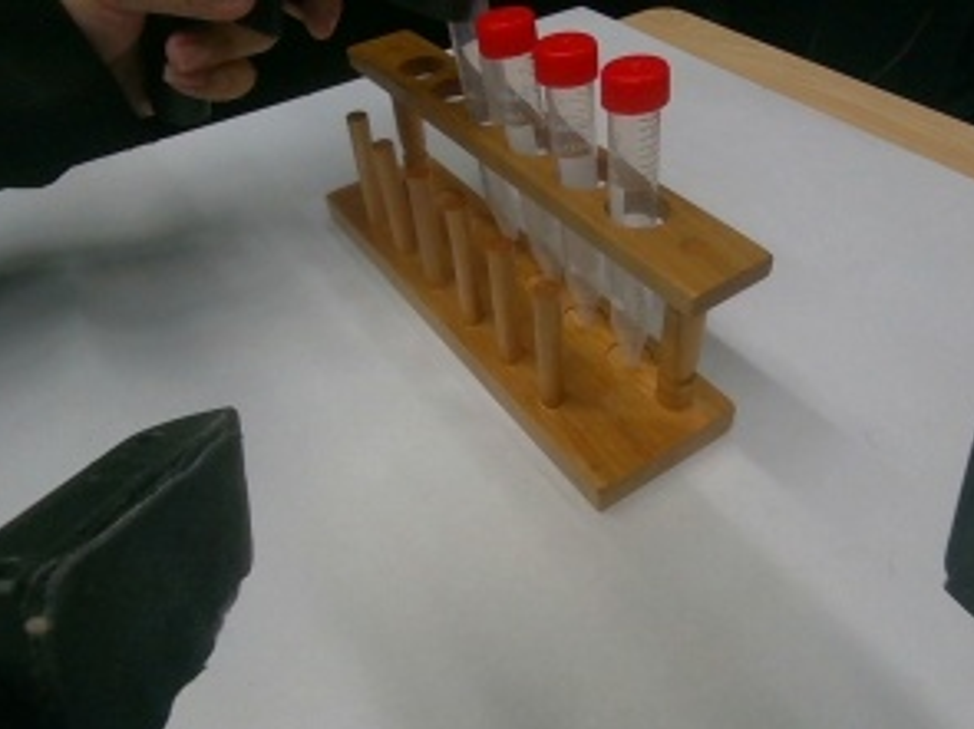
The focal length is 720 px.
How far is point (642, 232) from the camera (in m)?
0.236
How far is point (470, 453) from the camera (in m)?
0.286
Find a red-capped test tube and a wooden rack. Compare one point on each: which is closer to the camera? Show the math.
Red-capped test tube: at (638, 74), depth ≈ 21.3 cm
Wooden rack: at (619, 417), depth ≈ 27.5 cm
Depths: 21.3 < 27.5
Answer: red-capped test tube
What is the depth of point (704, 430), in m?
0.272
